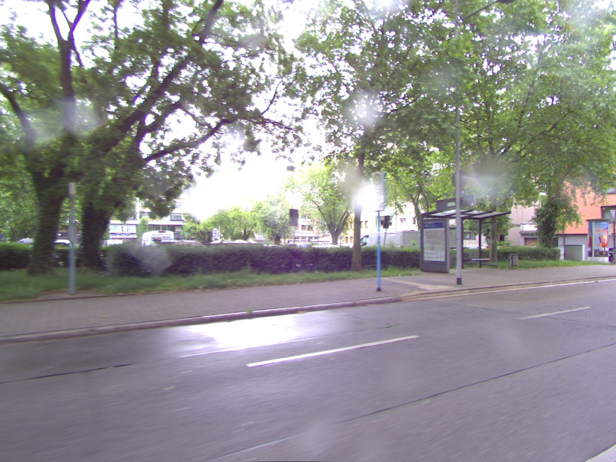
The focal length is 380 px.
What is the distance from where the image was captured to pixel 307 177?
47.3 metres

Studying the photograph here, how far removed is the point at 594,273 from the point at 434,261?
22.6 feet

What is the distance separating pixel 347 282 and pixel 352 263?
432 cm

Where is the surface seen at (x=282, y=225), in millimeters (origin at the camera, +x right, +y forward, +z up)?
(-4515, 66012, 966)

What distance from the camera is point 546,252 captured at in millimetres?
28071

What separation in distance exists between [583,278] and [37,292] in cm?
1971

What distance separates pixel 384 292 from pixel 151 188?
592 inches

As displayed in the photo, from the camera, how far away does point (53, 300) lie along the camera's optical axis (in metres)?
8.48

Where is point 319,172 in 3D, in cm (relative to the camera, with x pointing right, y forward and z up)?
(137, 4712, 694)

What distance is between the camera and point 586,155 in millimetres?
17704

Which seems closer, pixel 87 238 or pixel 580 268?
pixel 87 238

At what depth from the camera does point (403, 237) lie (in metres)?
22.7

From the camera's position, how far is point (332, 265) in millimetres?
17563

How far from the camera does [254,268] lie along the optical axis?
47.7ft

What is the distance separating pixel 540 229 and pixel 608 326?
2452 centimetres

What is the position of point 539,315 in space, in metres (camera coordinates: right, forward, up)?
(4.69, 7.92, -1.65)

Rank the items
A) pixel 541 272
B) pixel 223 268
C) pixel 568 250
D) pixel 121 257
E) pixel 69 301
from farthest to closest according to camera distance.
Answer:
pixel 568 250
pixel 541 272
pixel 223 268
pixel 121 257
pixel 69 301

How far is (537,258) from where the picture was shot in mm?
22299

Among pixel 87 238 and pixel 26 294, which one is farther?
pixel 87 238

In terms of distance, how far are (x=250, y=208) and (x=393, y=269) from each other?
183 ft

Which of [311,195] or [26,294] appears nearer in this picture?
[26,294]

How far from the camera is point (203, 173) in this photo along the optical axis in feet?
83.2

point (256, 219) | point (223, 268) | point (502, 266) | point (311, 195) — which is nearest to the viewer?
point (223, 268)
